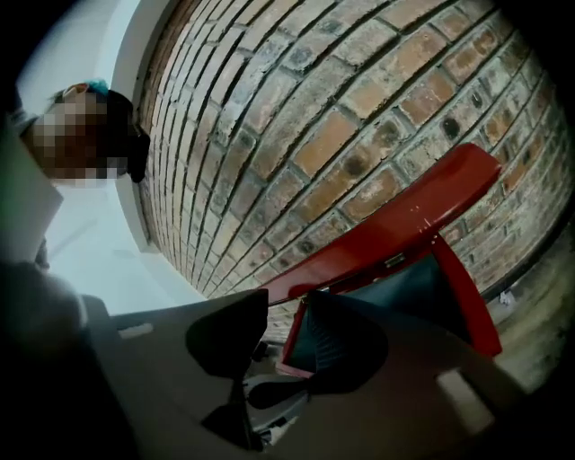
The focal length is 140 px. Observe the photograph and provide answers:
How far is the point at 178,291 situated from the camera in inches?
35.36

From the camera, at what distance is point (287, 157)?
0.222 m

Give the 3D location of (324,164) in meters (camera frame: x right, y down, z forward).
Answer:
(0.060, -0.102, 0.207)

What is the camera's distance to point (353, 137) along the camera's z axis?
0.170 metres

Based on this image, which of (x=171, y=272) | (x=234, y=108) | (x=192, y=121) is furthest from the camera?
(x=171, y=272)

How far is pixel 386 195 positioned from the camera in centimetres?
19.1

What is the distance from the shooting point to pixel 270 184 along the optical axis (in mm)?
260

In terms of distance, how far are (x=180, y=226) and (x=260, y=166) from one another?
0.516 meters

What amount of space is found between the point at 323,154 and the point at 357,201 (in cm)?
9.6

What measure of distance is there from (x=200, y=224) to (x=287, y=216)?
1.104ft

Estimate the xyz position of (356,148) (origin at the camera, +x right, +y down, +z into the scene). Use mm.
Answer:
(103, -119, 176)

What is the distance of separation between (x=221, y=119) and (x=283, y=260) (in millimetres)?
364

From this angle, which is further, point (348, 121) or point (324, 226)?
point (324, 226)

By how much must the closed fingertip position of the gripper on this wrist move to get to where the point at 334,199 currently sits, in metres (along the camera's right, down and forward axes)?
(0.089, -0.102, 0.122)

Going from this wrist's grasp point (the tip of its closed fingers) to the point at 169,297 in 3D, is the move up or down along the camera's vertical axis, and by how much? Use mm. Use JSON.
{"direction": "down", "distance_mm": 538}

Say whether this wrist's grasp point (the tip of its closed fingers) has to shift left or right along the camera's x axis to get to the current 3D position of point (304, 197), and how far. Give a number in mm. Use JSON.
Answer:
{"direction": "right", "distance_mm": 37}

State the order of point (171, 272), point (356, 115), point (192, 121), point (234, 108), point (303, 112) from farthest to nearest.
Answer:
point (171, 272) → point (192, 121) → point (234, 108) → point (303, 112) → point (356, 115)

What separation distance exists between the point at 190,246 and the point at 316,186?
2.066 ft

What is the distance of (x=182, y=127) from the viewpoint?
10.20 inches

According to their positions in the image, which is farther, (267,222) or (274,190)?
(267,222)

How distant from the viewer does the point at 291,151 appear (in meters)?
0.214

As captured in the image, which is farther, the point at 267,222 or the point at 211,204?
the point at 211,204

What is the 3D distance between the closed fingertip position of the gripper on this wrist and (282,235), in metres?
0.210

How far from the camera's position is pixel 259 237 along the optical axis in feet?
1.143

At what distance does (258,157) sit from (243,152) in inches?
1.41

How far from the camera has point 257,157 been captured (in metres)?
0.241

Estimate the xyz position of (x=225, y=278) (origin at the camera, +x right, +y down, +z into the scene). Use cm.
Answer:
(-28.8, 24.2, 57.1)
